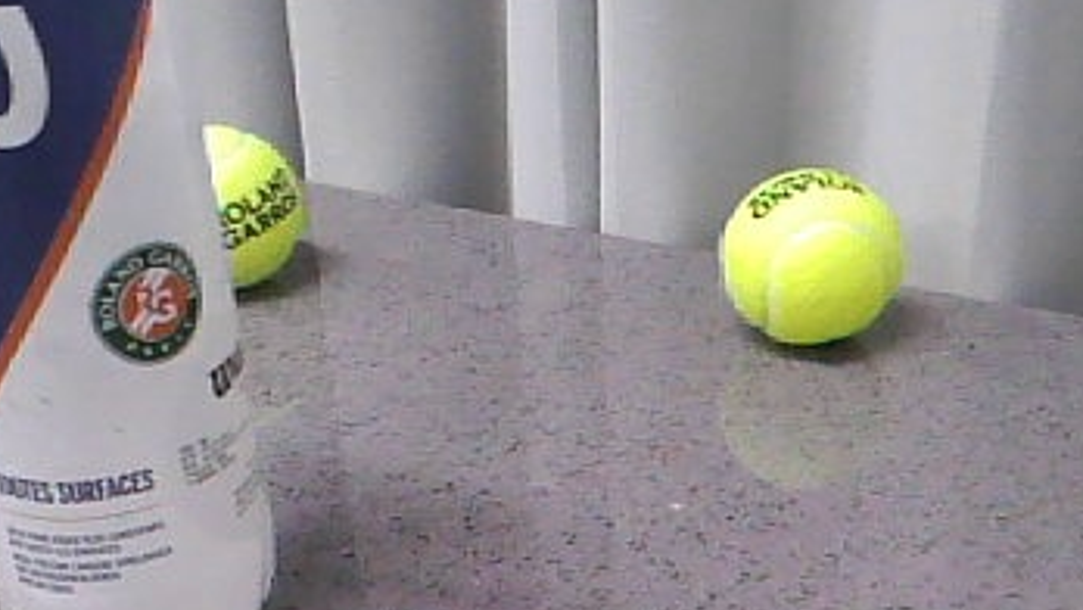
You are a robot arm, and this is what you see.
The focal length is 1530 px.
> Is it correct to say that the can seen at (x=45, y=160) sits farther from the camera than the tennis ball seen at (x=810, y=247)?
no
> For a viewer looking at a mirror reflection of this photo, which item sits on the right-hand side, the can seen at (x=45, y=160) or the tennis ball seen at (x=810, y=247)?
the can
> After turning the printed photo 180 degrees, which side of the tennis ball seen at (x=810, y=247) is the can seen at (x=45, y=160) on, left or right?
right
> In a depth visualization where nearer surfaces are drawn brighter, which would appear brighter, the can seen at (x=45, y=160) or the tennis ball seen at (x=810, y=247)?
the can
